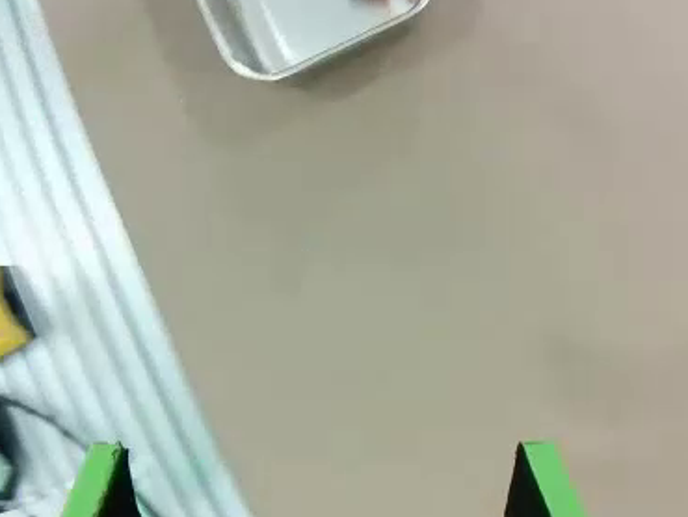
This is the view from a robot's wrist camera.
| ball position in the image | ball not visible |
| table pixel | column 612, row 151 |
